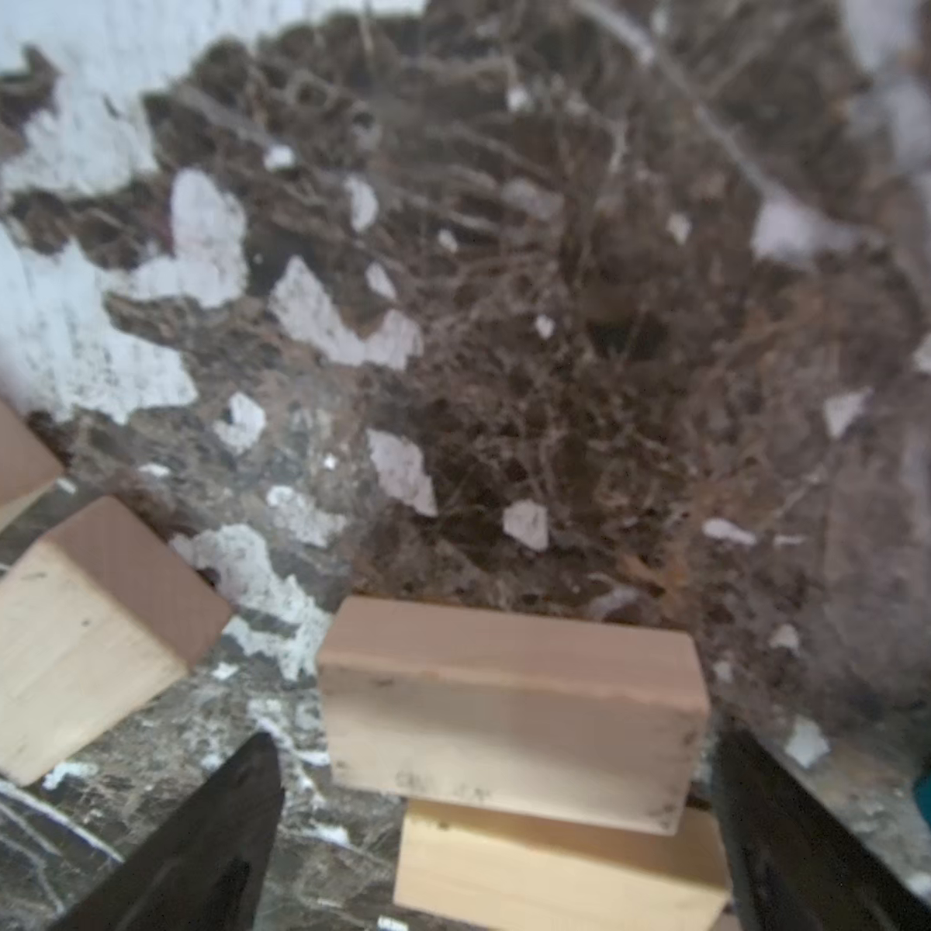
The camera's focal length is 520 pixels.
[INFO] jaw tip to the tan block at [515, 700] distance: 2.4 cm
